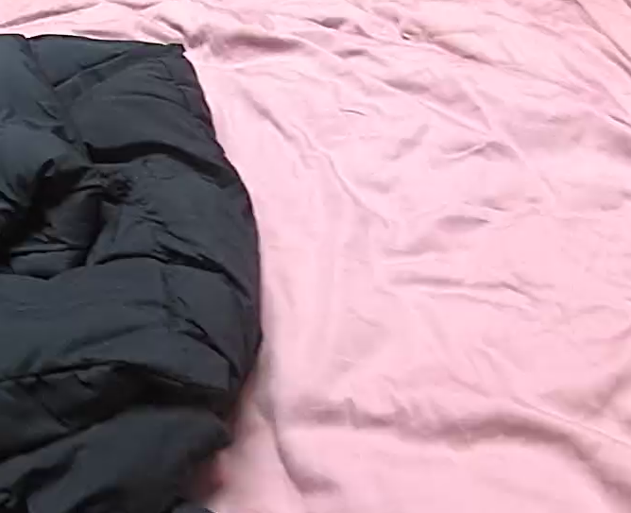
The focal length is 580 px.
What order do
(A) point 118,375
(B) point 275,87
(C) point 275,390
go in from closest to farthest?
(A) point 118,375
(C) point 275,390
(B) point 275,87

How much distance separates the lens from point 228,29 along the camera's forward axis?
483mm

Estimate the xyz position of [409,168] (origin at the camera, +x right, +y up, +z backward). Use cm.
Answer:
(6.3, 5.9, -38.3)

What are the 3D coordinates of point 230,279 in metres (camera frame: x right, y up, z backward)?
(-0.040, -0.011, -0.273)

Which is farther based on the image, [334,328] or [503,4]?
[503,4]

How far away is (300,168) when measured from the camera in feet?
1.26

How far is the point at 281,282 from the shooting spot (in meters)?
0.33

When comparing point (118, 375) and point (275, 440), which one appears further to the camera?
point (275, 440)

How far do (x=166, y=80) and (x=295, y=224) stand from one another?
117mm

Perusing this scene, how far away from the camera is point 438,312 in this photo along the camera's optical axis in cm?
31.6

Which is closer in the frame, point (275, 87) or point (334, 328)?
point (334, 328)

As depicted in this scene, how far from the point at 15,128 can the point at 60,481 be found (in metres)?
0.19

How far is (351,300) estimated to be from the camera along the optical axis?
319mm

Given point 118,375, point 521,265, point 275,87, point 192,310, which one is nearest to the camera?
point 118,375

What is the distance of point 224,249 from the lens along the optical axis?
11.08 inches

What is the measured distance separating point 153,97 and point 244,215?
88 millimetres

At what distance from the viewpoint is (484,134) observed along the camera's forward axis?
1.326 ft

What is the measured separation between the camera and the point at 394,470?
0.26 m

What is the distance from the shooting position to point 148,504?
0.695 ft

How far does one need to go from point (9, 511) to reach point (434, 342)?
8.80 inches

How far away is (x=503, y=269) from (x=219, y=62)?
28.2 centimetres

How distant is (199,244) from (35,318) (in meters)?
0.09

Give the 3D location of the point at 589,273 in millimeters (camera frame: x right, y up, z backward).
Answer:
(173, -3, -338)
